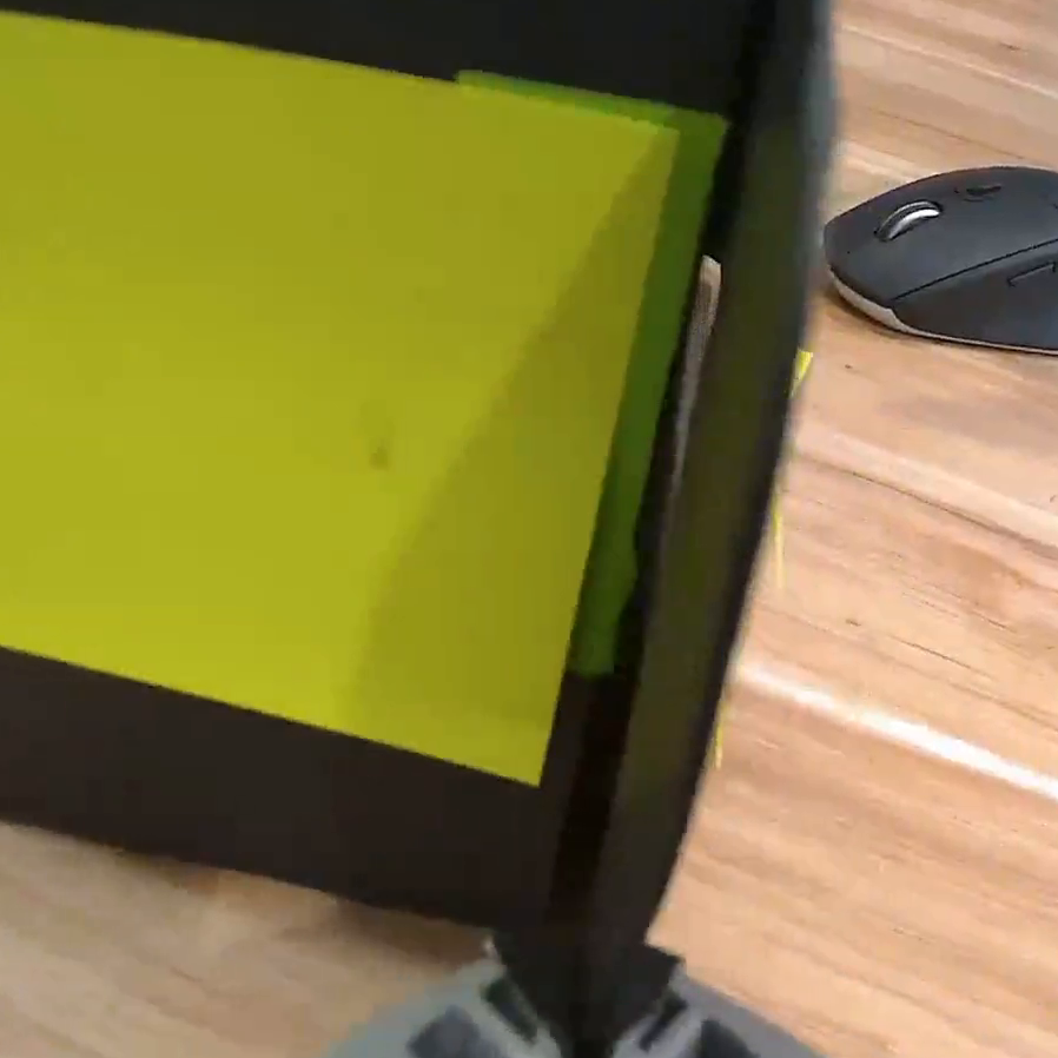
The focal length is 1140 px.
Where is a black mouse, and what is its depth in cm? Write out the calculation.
Pixel: (1018, 262)
Edges: (978, 344), (995, 167)
Size in the image = sqrt((995 - 978)**2 + (344 - 167)**2) = 178 px
Real size ~ 5.3 cm
Depth = focal length * real size / size in the image = 1140 * 5.3 / 178 = 33.9 cm
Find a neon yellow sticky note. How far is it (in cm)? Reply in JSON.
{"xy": [253, 342], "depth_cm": 11.0}
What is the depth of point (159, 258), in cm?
10.4
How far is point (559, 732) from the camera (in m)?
0.143
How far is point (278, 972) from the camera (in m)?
0.173
